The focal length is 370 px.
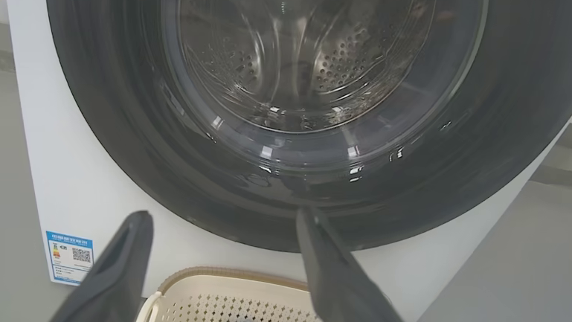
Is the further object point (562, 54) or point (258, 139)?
point (258, 139)

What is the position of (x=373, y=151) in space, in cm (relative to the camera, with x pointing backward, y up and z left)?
(-42.7, 1.1, -9.5)

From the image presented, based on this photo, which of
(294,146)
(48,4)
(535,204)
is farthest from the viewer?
(535,204)

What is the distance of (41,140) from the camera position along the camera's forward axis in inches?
15.02

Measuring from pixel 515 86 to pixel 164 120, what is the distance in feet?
1.062

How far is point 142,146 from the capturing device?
14.27 inches

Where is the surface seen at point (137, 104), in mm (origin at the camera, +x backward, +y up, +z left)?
(-346, 55, 145)

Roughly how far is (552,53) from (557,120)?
61mm

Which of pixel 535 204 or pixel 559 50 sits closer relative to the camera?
pixel 559 50

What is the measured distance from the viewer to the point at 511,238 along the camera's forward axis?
3.312ft

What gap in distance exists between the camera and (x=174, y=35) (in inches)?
13.65

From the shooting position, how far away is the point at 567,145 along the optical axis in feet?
4.458

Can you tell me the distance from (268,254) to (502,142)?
0.297 m

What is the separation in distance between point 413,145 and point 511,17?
0.139 metres

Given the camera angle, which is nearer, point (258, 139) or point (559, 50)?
point (559, 50)

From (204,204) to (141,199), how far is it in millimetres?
89

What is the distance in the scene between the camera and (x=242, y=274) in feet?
1.676

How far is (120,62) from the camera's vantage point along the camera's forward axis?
32.4 cm

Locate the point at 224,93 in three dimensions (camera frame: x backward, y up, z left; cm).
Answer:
(-40.5, 7.5, 6.9)

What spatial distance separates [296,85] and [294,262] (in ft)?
0.802

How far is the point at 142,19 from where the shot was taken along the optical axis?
1.051 feet

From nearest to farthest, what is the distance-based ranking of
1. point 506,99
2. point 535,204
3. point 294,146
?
point 506,99 < point 294,146 < point 535,204

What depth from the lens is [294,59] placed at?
0.398 metres
